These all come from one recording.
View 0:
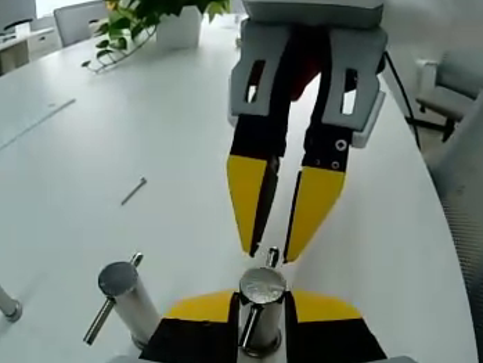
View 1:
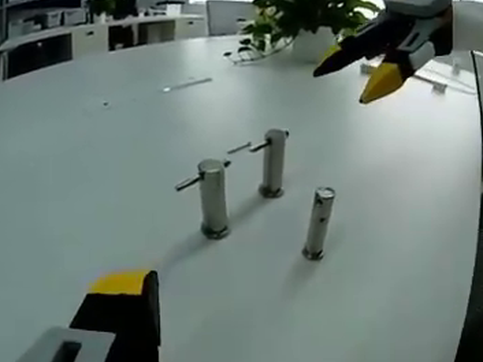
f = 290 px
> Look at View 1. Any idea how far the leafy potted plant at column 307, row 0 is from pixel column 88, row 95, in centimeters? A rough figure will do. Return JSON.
{"answer_cm": 68}
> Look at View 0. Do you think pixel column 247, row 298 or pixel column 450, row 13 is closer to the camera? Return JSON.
{"answer": "pixel column 247, row 298"}
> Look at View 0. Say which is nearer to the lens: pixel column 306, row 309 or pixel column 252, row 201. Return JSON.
{"answer": "pixel column 306, row 309"}
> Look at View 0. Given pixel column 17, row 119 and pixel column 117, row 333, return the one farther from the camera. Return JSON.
{"answer": "pixel column 17, row 119"}
